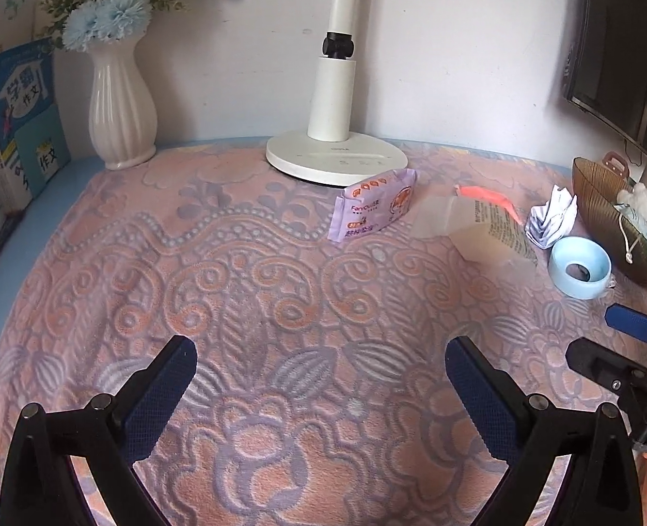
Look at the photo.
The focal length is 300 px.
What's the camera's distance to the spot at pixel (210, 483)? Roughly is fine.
about 4in
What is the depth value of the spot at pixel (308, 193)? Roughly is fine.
about 10in
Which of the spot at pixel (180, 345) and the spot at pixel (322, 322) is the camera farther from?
the spot at pixel (322, 322)
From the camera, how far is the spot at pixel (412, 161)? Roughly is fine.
about 13in
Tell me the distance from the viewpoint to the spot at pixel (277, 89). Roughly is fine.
about 13in
